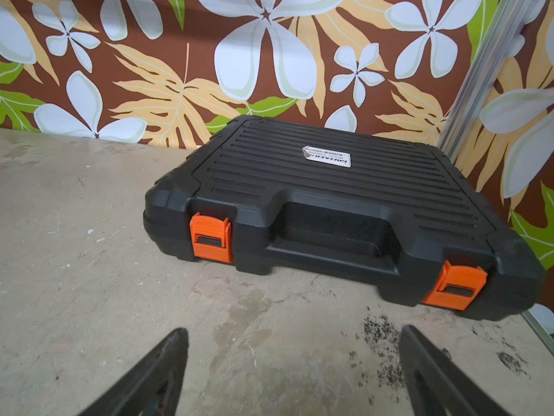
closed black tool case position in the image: x=339, y=215
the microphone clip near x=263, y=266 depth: not in frame
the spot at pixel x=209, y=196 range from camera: 21.8 centimetres
